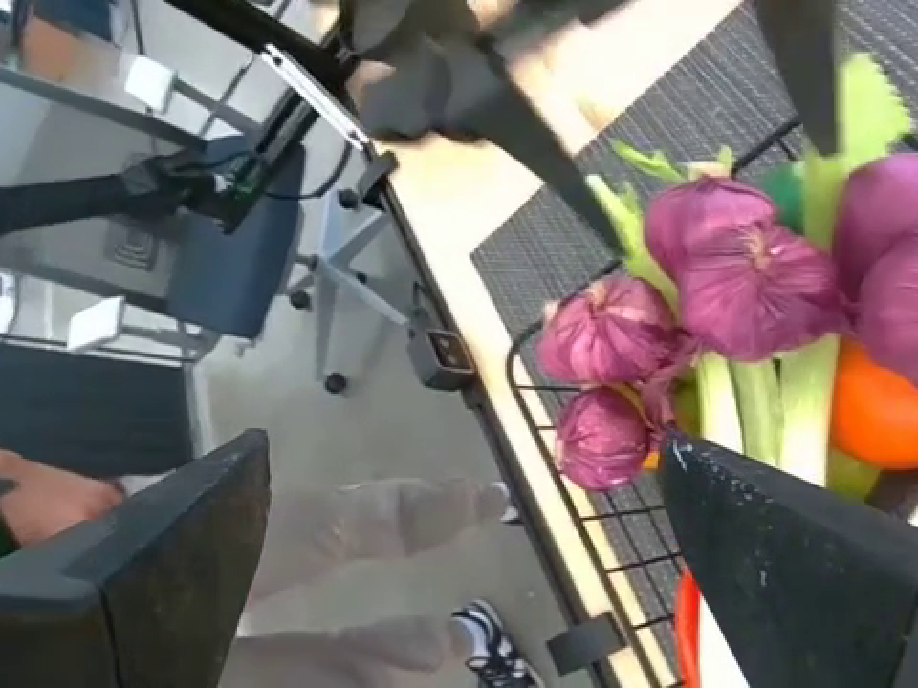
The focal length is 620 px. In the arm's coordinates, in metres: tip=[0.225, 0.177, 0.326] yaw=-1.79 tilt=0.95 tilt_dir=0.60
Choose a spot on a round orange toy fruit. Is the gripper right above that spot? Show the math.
Round orange toy fruit: pixel (899, 427)
Spot straight below the gripper: (872, 482)
Offset right in the image ≈ 0.033 m
Offset up in the image ≈ 0.018 m
Image right, in the arm's axes = (cos(yaw), sin(yaw)) = (cos(-1.79), sin(-1.79)) = (-0.217, -0.976)
Image up, in the arm's axes = (-sin(yaw), cos(yaw)) = (0.976, -0.217)
Move = offset right × image right + offset up × image up = 0.033 × (-0.217, -0.976) + 0.018 × (0.976, -0.217) = (0.010, -0.036) m
Target = tip + move = (0.225, 0.177) + (0.010, -0.036) = (0.235, 0.141) m
Length of the move = √(0.010² + (-0.036)²) = 0.037 m
Lined up (within 0.02 m)? 0.037 ≥ 0.02, so no
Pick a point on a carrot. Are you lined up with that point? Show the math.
Carrot: pixel (685, 650)
Spot straight below the gripper: (872, 482)
Offset right in the image ≈ -0.066 m
Offset up in the image ≈ -0.080 m
Image right, in the arm's axes = (cos(yaw), sin(yaw)) = (cos(-1.79), sin(-1.79)) = (-0.217, -0.976)
Image up, in the arm's axes = (-sin(yaw), cos(yaw)) = (0.976, -0.217)
Move = offset right × image right + offset up × image up = -0.066 × (-0.217, -0.976) + (-0.080) × (0.976, -0.217) = (-0.064, 0.082) m
Target = tip + move = (0.225, 0.177) + (-0.064, 0.082) = (0.161, 0.259) m
Length of the move = √((-0.064)² + 0.082²) = 0.104 m
Lined up (within 0.02 m)? 0.104 ≥ 0.02, so no
